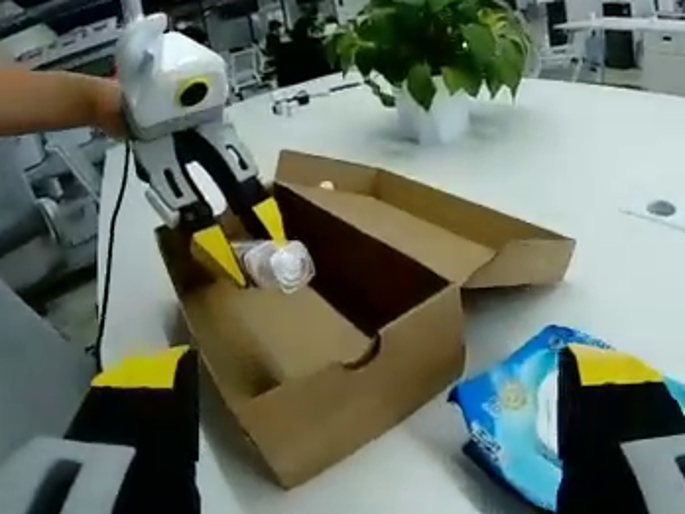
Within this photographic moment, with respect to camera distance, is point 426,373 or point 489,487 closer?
point 489,487

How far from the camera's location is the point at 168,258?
423 mm

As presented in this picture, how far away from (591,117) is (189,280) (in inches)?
31.06

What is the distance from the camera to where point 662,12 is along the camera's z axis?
328.9 centimetres

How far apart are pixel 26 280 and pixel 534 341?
6.039 ft

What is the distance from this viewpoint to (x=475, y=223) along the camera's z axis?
0.423m

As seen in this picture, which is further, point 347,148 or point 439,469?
point 347,148

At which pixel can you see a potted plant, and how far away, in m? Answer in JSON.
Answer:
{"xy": [434, 54], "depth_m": 0.615}

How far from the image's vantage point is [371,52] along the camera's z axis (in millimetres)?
643

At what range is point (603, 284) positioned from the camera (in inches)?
13.03

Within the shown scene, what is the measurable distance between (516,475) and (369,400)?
99mm

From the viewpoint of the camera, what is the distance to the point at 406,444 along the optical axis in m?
0.260

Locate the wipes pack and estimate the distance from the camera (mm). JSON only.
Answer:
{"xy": [528, 420], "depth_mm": 207}

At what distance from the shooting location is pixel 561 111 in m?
0.772

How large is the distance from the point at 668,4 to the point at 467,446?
5.735 m

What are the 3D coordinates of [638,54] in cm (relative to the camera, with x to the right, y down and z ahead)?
(324.9, -206.3, 327.3)

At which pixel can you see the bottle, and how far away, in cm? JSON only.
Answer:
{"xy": [278, 266], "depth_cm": 25.1}

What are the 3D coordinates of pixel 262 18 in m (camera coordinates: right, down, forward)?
(-1.229, -3.377, 5.215)

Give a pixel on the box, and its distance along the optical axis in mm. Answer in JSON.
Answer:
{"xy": [337, 349], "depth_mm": 348}

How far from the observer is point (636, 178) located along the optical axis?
0.465 meters

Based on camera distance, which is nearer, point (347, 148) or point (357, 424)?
point (357, 424)
